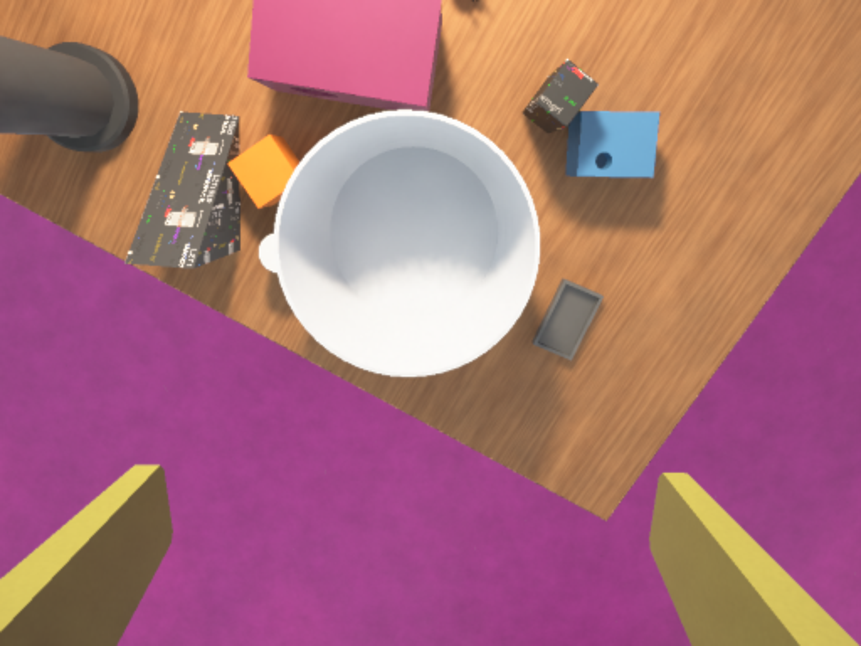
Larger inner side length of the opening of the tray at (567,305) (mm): 62 mm
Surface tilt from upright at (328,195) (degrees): 11°
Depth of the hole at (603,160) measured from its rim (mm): 18 mm
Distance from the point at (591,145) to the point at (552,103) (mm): 63 mm
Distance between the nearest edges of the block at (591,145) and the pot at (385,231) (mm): 58 mm
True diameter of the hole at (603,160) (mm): 14 mm
